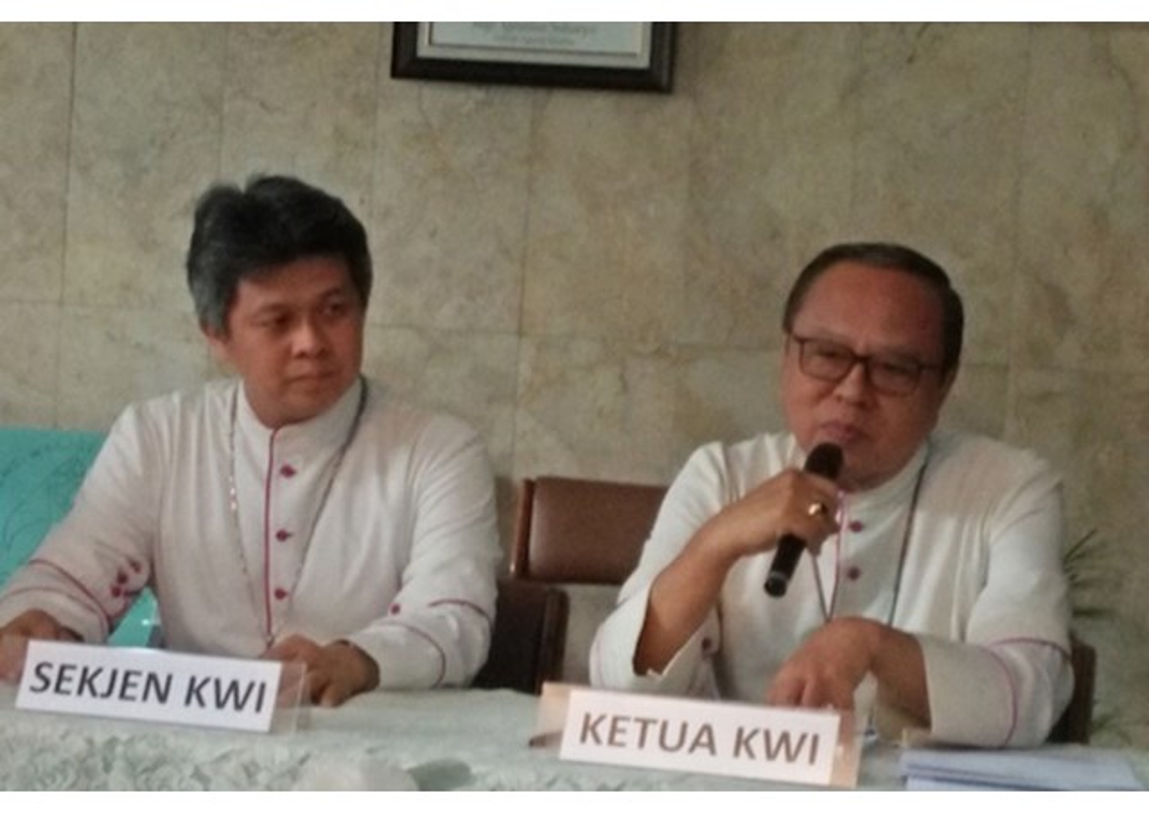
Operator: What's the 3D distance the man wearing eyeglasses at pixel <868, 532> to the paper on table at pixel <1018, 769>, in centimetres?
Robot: About 47 cm apart.
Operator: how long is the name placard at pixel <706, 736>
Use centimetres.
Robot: Somewhere around 27 cm.
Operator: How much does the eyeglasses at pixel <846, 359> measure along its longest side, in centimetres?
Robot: My estimate is 14 cm.
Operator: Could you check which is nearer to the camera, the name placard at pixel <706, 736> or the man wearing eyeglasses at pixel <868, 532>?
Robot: Closer: the name placard
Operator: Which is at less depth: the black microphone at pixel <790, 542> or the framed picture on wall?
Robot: Going with the black microphone.
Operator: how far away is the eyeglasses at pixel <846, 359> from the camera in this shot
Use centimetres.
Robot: Its depth is about 295 cm.
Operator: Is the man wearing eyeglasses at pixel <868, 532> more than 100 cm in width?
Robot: No.
